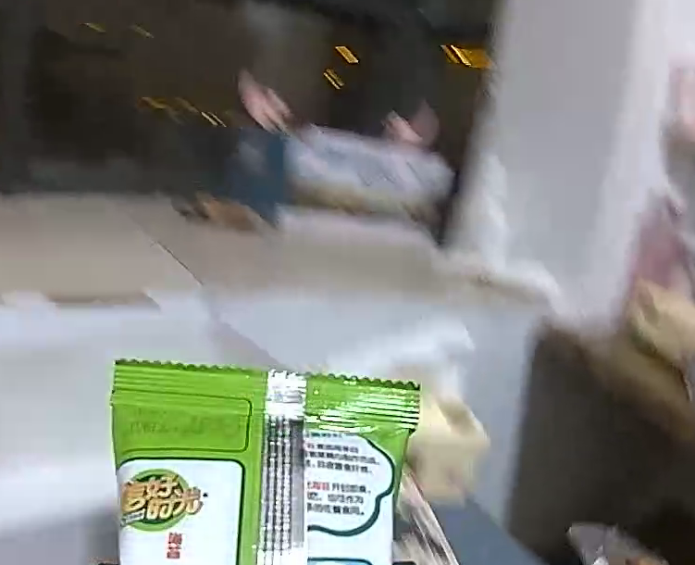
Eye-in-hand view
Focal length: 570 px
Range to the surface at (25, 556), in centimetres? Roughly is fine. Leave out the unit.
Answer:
19
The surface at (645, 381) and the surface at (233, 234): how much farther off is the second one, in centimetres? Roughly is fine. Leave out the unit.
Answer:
13
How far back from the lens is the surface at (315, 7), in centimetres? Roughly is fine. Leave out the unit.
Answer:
104
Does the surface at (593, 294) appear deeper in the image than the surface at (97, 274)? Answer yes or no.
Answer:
Yes
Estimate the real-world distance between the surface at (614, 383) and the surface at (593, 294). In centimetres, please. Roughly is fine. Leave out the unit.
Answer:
21
